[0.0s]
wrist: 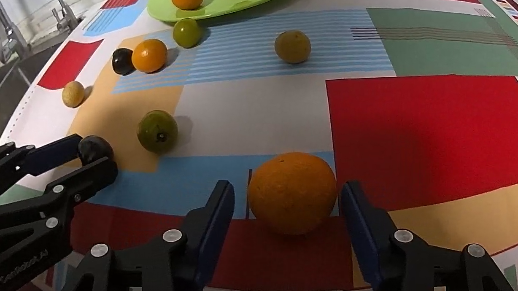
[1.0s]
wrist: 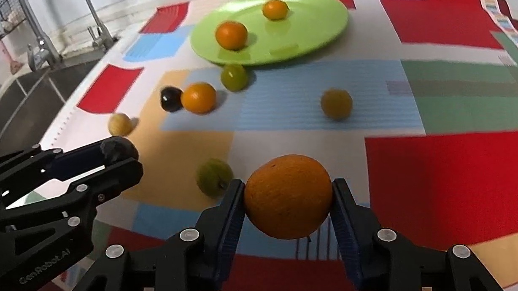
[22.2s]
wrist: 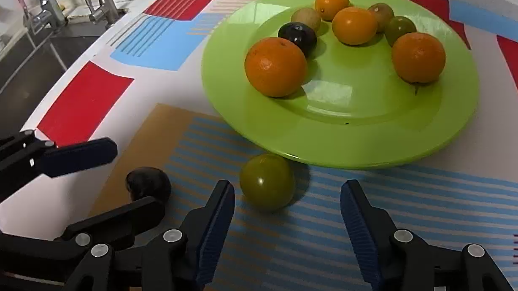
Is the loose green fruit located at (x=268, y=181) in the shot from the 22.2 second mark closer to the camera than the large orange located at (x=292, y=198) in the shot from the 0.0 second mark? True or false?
False.
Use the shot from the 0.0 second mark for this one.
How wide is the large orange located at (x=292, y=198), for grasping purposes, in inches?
1.5 inches.
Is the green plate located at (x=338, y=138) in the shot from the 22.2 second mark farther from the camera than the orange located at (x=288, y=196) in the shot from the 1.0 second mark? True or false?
True.
